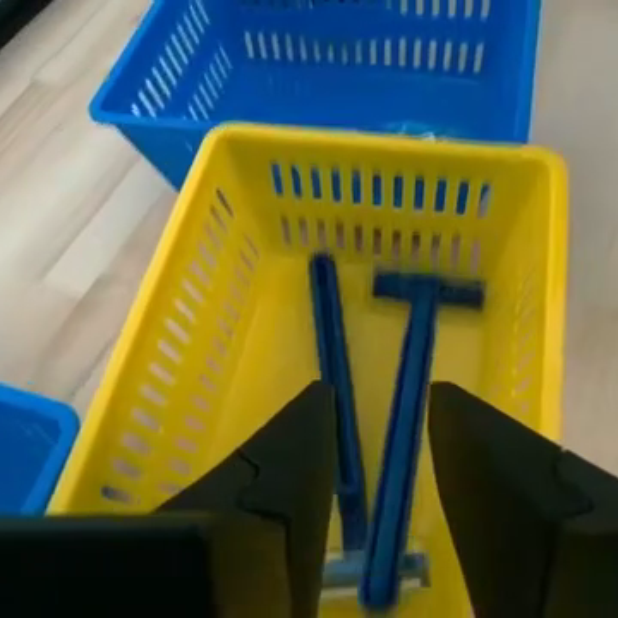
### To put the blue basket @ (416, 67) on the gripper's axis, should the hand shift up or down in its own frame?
It's up in the gripper's frame.

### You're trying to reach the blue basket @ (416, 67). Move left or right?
Right, that's it.

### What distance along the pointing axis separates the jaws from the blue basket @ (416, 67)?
Around 19.3 centimeters to go.

